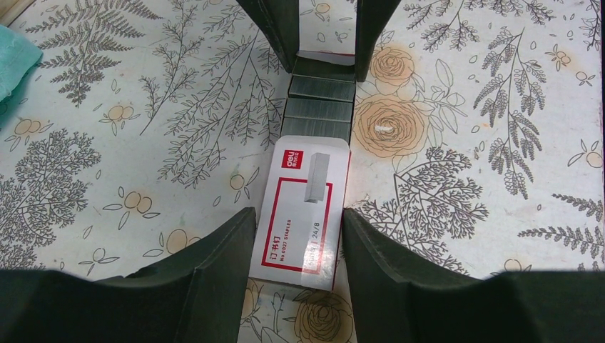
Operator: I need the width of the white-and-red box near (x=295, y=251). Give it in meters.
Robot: Close to 0.038 m.
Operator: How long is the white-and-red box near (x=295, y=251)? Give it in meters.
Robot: Approximately 0.071 m.
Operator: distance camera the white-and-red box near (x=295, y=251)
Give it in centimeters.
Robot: The white-and-red box near (x=295, y=251) sits about 13.7 cm away.
